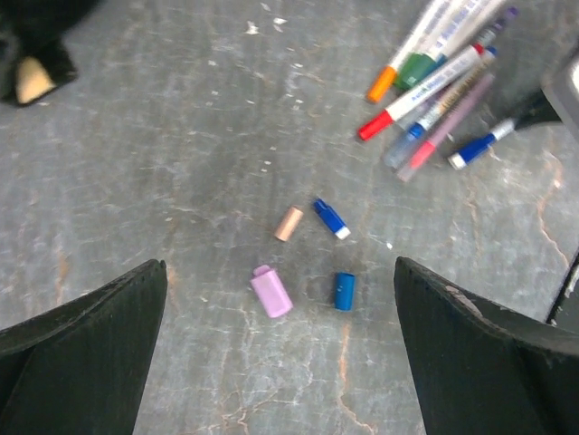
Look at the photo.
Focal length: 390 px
The side offset from the fingertips to the pink cap at [265, 283] works out to 1.3 centimeters to the left.
Measured at the fingertips, my distance to the blue cap at [346, 280] is 20.3 centimeters.
Projected onto the approach axis, the distance from the fingertips to the pink cap at [265, 283] comes to 9.1 centimeters.
